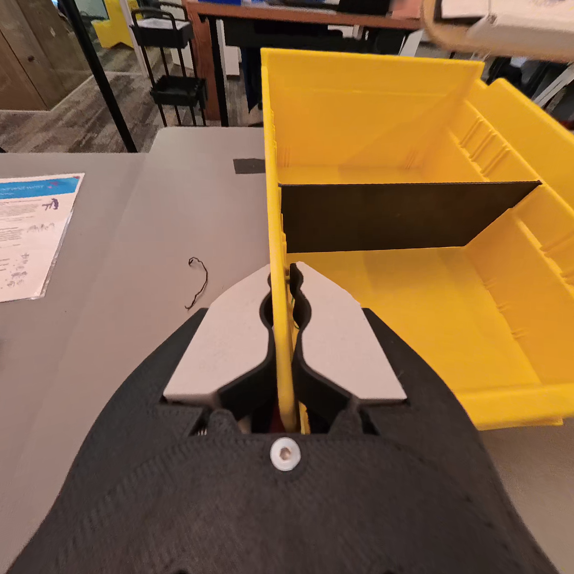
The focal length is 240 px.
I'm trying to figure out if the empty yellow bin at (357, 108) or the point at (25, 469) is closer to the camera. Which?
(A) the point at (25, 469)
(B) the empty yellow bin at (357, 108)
A
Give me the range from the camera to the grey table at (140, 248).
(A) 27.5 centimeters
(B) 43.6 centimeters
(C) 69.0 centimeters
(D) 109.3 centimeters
A
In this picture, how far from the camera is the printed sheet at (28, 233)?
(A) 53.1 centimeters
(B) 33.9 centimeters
B
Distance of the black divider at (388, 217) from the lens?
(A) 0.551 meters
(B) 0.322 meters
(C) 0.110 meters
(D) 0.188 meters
D
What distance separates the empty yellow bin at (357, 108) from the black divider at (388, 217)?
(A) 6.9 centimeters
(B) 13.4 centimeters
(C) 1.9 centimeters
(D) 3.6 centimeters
B
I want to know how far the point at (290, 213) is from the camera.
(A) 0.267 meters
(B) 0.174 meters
B
